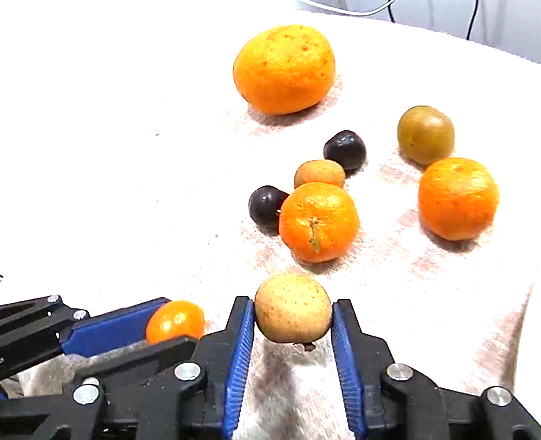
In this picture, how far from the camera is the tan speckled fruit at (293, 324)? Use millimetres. 108
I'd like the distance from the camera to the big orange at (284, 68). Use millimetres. 198
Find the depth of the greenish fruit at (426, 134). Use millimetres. 156
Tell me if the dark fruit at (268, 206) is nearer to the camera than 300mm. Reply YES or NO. YES
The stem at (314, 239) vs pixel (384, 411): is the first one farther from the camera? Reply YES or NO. YES
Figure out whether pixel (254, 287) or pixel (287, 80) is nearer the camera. pixel (254, 287)
